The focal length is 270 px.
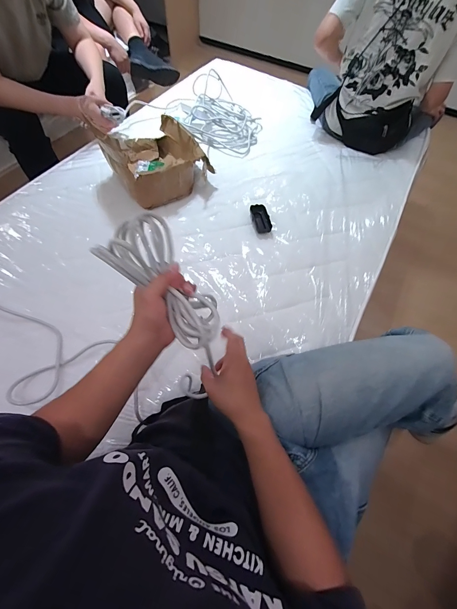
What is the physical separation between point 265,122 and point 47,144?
0.92 meters

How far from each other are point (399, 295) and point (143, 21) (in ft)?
7.00

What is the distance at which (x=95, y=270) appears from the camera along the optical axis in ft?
2.96

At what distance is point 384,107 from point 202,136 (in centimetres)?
69.4

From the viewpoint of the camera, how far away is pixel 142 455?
31.7 centimetres

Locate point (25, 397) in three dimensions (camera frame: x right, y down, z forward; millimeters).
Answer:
(-433, 199, 581)

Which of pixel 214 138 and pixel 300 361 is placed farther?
pixel 214 138

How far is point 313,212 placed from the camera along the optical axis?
36.05 inches

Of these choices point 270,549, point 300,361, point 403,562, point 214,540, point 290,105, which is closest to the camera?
point 214,540

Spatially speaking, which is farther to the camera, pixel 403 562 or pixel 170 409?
pixel 403 562

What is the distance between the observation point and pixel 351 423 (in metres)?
0.45

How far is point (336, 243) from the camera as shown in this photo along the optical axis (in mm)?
857

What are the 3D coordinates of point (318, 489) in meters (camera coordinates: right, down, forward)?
(0.144, 0.296, 0.435)

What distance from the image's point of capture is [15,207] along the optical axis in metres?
0.87

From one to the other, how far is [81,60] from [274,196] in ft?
3.29

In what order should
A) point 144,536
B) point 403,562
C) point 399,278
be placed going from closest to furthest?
1. point 144,536
2. point 403,562
3. point 399,278

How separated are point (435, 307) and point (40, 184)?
5.896 ft

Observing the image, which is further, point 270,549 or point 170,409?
point 170,409

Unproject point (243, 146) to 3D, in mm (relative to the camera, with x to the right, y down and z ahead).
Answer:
(61, -626, 1079)

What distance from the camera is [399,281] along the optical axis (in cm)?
143.8

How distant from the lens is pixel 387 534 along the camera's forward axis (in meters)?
0.95

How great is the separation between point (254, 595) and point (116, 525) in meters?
0.18

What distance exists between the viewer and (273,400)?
1.499ft
